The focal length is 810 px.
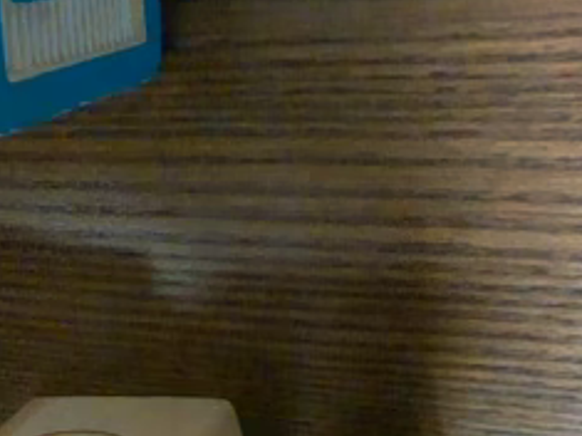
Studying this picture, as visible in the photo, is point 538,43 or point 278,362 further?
point 278,362

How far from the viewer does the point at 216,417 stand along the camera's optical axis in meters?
0.095

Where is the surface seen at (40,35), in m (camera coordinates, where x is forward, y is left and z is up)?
(0.065, 0.020, 0.014)

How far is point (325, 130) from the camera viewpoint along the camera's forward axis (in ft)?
0.273

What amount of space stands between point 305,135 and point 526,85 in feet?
0.074

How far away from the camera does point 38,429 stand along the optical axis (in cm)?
9.6

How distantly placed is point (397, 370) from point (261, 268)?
19 mm

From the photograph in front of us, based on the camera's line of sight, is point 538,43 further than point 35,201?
No

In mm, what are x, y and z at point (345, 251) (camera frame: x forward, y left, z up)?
(87, -6, -4)

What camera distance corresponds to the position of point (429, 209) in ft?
0.270

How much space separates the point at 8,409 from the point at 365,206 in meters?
0.061

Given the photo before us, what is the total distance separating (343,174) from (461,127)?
0.013 meters

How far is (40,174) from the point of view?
0.315ft

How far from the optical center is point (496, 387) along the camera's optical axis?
0.087 meters

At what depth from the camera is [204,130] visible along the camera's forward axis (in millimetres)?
88

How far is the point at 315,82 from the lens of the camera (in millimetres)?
82

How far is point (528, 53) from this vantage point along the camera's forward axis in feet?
0.245

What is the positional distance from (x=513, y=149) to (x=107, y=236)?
0.048 metres

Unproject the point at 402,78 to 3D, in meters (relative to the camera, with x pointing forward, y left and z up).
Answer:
(0.079, -0.011, 0.013)
